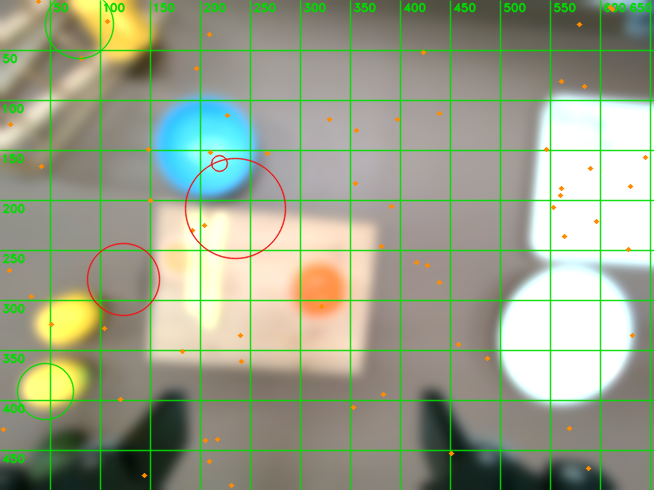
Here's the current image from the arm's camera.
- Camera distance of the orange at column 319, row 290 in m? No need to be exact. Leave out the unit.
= 0.55
